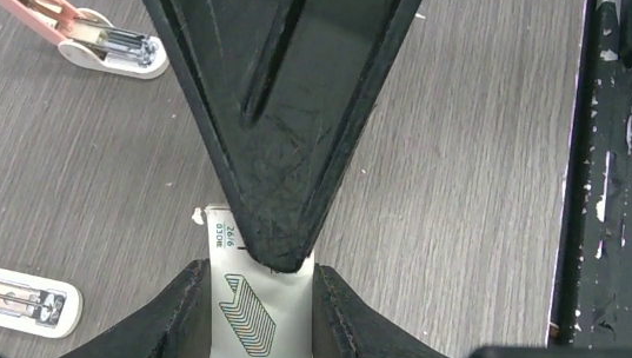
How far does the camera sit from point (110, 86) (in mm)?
317

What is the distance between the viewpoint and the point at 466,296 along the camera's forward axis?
26.4 cm

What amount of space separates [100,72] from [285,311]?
0.827 feet

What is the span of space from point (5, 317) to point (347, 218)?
19.0cm

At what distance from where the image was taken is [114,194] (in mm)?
288

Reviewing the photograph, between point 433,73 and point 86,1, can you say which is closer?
point 433,73

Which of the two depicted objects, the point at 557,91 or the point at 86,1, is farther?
the point at 86,1

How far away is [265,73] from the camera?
0.363ft

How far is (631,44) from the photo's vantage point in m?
0.310

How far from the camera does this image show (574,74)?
0.313m

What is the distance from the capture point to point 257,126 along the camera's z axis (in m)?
0.113

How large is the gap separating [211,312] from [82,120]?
22.1cm

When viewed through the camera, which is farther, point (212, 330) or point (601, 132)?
point (601, 132)

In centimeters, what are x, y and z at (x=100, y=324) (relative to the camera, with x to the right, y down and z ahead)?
(-11.6, 7.8, 25.9)

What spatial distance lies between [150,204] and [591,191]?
0.242m

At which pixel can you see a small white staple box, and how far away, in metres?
(258, 335), 0.131 metres

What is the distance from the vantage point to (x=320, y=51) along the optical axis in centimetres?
11.1

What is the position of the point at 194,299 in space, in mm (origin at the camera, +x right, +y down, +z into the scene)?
(-28, 28, 113)
